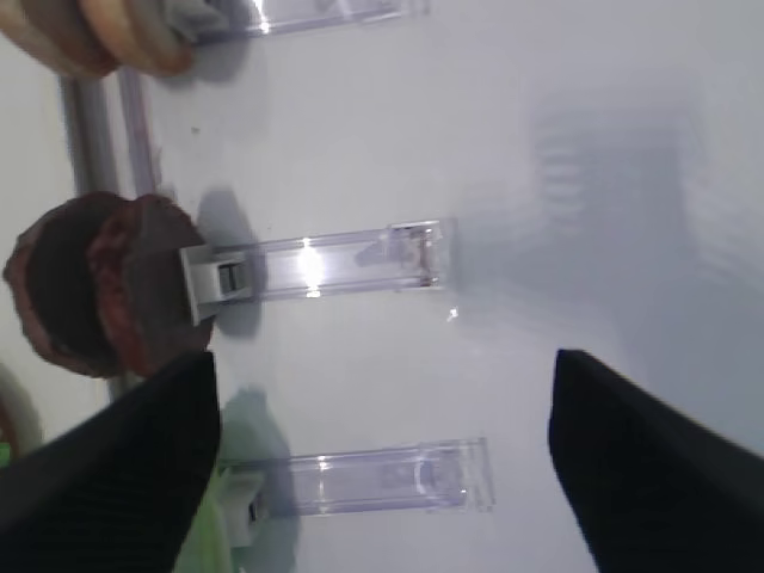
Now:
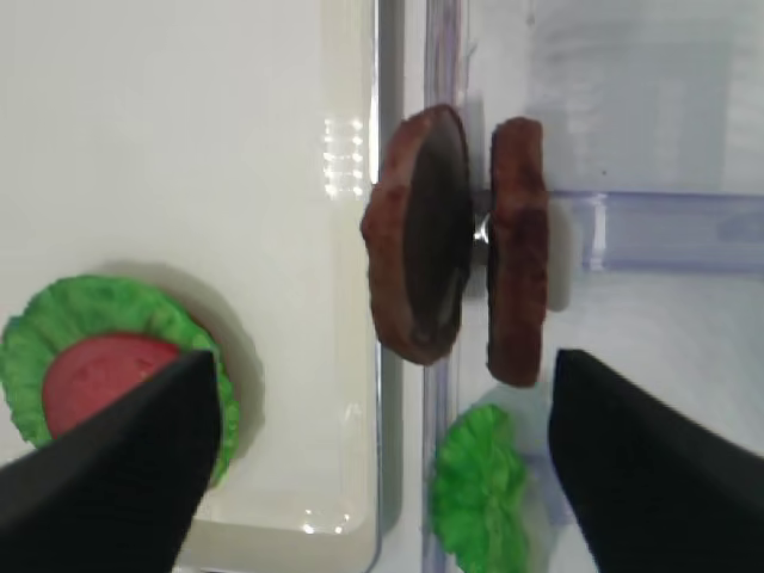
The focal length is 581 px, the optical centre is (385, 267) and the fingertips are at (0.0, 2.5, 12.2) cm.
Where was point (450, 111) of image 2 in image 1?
[110, 197]
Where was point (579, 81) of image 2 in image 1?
[237, 167]
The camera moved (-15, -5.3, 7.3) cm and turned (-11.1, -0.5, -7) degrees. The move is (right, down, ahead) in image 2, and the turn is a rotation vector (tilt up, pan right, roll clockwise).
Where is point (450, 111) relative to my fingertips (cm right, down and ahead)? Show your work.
Match in image 1: (110, 197)
Lens distortion: small
Without the rotation = (110, 197) rotated by (11.1, 0.5, 7) degrees = (121, 44)
Shift in x = 121 - 450 = -329 px
Pixels from centre = 121 - 385 = -264 px
Depth = (focal length × move right - pixels from centre × move ahead) / shift = (581 × (-15) - (-264) × 7.3) / (-329) = (-8715 - (-1927.2)) / (-329) = -6787.8 / (-329) = 20.6 cm
Right of the camera = (x - centre x) × depth / focal length = (450 - 385) × 20.6 / 581 = 2.3 cm
Down from the camera = (y - centre y) × depth / focal length = (111 - 267) × 20.6 / 581 = -5.5 cm
Offset = (right, down, depth) - fingertips = (2.3, -5.5, 20.6) - (0.0, 2.5, 12.2) = (2.3, -8.0, 8.4) cm
Would the fingertips close on that exact spot? no
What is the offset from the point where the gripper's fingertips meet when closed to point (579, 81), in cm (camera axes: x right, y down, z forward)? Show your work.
Match in image 1: (237, 167)
Lens distortion: small
Without the rotation = (237, 167) rotated by (11.1, 0.5, 7) degrees = (255, 28)
Shift in x = 255 - 579 = -324 px
Pixels from centre = 255 - 385 = -130 px
Depth = (focal length × move right - pixels from centre × move ahead) / shift = (581 × (-15) - (-130) × 7.3) / (-324) = (-8715 - (-949)) / (-324) = -7766 / (-324) = 24.0 cm
Right of the camera = (x - centre x) × depth / focal length = (579 - 385) × 24.0 / 581 = 8.0 cm
Down from the camera = (y - centre y) × depth / focal length = (81 - 267) × 24.0 / 581 = -7.7 cm
Offset = (right, down, depth) - fingertips = (8.0, -7.7, 24.0) - (0.0, 2.5, 12.2) = (8.0, -10.2, 11.8) cm
Would the fingertips close on that exact spot? no
